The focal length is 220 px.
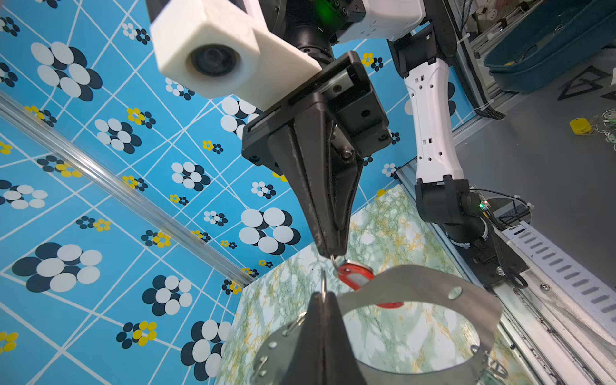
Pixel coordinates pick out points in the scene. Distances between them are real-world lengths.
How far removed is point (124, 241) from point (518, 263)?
961 mm

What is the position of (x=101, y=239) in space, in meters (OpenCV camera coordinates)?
(-0.574, 0.121, 0.651)

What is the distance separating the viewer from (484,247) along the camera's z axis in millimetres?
356

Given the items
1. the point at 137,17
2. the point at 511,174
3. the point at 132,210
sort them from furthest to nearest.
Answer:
the point at 132,210, the point at 137,17, the point at 511,174

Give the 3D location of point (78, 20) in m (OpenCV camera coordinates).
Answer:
(-0.535, -0.375, 0.518)

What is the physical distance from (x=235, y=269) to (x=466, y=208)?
79.4 centimetres

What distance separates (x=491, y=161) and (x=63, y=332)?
1067 millimetres

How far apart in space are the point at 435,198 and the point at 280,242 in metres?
0.578

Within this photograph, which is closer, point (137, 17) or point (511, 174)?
point (511, 174)

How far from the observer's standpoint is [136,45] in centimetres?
53.9

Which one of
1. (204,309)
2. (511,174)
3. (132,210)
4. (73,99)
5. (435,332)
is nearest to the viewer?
(435,332)

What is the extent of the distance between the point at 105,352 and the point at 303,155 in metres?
0.753

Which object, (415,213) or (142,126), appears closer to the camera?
(415,213)

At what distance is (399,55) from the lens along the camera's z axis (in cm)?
37.1

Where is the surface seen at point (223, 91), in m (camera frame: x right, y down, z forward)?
(-0.043, -0.049, 0.112)

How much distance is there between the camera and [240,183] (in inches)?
27.88

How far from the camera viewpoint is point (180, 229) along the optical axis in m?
0.786

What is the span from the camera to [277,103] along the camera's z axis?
0.142 m

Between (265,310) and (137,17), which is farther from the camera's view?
(265,310)

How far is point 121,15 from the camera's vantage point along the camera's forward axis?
512 mm

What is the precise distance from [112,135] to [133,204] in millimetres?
201

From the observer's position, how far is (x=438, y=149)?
0.354m

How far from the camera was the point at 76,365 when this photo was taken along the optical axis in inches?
20.73
